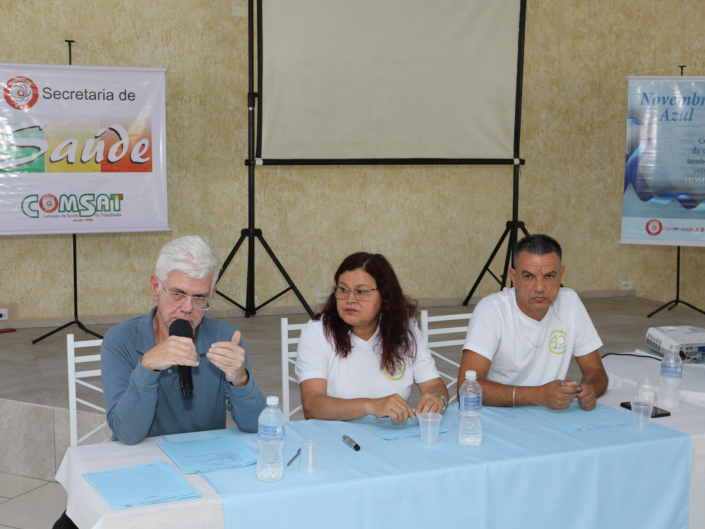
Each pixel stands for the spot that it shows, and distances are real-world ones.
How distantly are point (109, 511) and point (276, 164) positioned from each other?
430cm

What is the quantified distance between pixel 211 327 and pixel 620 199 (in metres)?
5.56

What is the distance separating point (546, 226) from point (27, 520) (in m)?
4.89

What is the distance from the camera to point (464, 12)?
19.2 ft

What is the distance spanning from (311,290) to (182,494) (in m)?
4.39

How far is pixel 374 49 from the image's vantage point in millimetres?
5674

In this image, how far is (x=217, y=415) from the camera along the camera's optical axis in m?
2.04

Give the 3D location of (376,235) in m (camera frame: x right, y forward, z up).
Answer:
(0.20, 6.00, 0.24)

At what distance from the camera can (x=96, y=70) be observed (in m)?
4.60

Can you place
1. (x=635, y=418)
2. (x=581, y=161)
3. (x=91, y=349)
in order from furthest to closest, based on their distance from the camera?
(x=581, y=161) → (x=91, y=349) → (x=635, y=418)

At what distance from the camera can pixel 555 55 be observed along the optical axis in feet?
20.7

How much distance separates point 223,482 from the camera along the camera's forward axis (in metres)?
1.60

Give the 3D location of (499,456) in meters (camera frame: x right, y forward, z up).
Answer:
(0.36, 1.78, -0.47)

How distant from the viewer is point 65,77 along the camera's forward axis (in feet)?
14.9

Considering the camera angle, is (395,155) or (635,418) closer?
(635,418)

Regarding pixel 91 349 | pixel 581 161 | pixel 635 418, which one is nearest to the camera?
pixel 635 418

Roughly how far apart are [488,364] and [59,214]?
3.25m

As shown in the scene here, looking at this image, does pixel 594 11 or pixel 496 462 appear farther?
pixel 594 11

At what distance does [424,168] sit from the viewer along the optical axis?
6.06 meters

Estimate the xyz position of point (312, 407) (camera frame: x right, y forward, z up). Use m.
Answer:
(-0.12, 2.13, -0.42)

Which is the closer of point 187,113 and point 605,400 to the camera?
point 605,400

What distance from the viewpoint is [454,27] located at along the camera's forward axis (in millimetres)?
5843

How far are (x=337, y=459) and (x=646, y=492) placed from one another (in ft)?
2.71
